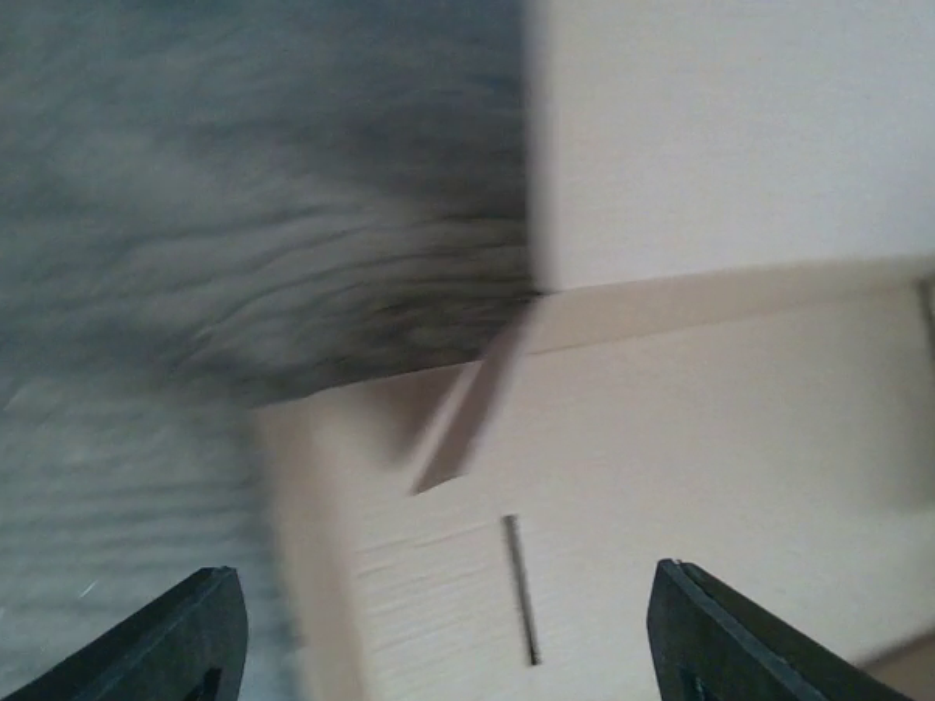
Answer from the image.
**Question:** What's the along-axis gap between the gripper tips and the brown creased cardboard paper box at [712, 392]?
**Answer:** 0.194 m

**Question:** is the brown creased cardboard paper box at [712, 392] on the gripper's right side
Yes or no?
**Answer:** Yes

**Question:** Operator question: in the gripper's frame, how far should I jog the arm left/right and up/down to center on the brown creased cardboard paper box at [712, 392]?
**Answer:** Right: 0.130 m / down: 0.059 m

